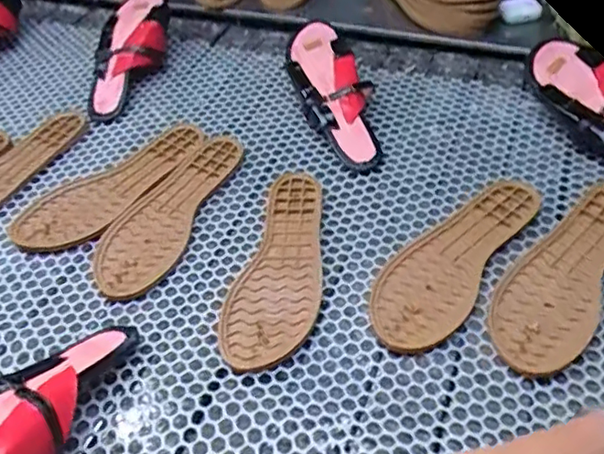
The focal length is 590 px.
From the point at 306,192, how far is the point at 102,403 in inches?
11.76

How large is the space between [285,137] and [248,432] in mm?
379

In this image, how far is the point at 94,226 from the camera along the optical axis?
648mm

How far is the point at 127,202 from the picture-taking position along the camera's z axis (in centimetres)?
66.4

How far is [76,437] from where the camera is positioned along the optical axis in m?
0.489

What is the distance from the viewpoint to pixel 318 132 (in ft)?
2.367

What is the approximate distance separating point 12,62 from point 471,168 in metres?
0.661

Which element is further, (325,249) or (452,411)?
(325,249)

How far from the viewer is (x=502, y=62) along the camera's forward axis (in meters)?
0.790

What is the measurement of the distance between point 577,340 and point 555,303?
0.039 m

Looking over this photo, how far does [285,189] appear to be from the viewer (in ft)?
2.186

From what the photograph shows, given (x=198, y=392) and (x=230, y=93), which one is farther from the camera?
(x=230, y=93)

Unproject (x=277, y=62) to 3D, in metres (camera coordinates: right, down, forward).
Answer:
(-0.035, -0.238, 0.860)

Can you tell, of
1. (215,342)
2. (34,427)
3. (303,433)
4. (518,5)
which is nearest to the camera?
(34,427)

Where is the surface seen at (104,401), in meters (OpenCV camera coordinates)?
(-0.170, 0.150, 0.511)

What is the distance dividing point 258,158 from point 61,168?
0.836 ft

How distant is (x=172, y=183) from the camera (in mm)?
683

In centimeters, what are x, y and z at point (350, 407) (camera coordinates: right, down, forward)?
(4.0, 15.1, 49.5)

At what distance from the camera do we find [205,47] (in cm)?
88.4

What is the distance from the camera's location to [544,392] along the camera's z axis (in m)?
0.495

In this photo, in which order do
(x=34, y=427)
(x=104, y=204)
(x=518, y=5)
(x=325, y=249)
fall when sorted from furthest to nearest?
(x=518, y=5) > (x=104, y=204) > (x=325, y=249) > (x=34, y=427)

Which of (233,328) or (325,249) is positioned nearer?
(233,328)

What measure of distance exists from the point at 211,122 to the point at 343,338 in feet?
1.170
